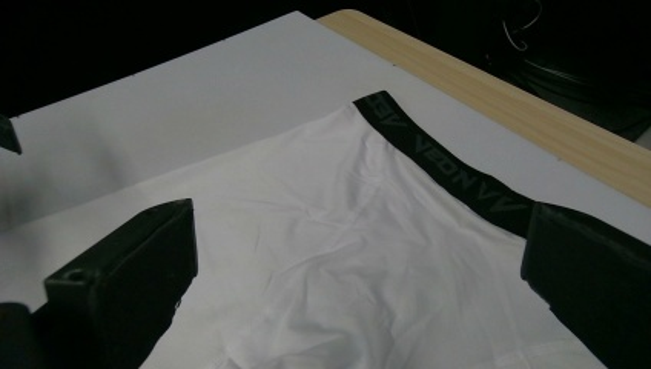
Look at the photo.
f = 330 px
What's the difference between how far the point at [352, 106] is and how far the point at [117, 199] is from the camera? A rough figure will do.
5 centimetres.
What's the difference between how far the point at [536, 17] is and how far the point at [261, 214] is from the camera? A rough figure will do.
100 centimetres.
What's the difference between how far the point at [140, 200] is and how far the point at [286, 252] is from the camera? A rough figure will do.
4 centimetres.
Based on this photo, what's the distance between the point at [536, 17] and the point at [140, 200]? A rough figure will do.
153 centimetres.
